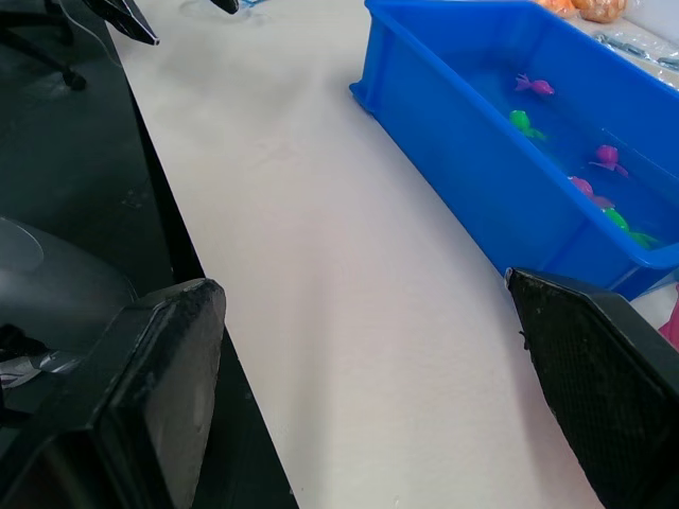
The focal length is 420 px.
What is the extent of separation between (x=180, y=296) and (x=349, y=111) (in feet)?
1.089

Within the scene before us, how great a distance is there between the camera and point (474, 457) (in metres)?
0.202

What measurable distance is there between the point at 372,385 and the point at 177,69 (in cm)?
32.9

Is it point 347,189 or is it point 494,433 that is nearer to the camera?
point 494,433

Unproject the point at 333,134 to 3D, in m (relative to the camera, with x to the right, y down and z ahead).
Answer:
(-0.006, -0.098, 0.353)

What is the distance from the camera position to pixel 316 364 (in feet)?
0.732

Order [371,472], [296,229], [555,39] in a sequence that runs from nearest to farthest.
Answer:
[371,472], [296,229], [555,39]

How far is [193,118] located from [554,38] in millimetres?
343

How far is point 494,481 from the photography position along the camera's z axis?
0.196 m

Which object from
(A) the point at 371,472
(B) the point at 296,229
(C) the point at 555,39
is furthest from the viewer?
(C) the point at 555,39

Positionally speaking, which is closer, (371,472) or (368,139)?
(371,472)

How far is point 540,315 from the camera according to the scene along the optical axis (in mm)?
84

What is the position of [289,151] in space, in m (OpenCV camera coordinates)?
(-0.041, -0.079, 0.331)

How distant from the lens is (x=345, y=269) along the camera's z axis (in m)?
0.266

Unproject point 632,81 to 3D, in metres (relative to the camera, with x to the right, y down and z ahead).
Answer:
(0.248, -0.143, 0.350)

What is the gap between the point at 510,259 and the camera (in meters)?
0.283

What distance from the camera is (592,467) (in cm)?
6.8

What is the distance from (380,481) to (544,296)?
5.78 inches

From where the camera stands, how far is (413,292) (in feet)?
0.857

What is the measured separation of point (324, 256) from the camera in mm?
271

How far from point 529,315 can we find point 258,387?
157 millimetres

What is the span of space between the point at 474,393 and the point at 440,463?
1.68 inches

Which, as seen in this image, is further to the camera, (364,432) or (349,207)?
(349,207)
